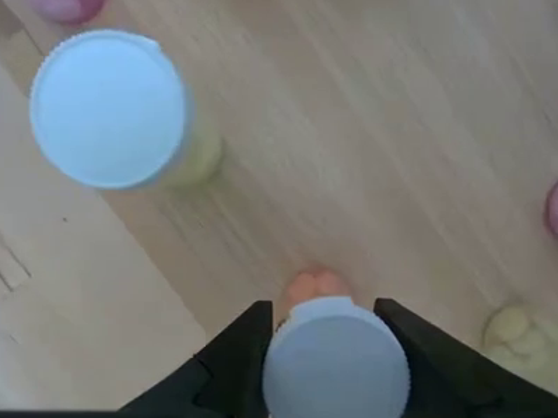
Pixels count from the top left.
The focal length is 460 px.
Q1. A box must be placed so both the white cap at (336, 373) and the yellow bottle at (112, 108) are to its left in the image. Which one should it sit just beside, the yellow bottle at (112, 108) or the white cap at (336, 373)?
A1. The white cap.

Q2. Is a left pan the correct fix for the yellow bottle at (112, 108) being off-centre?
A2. Yes.

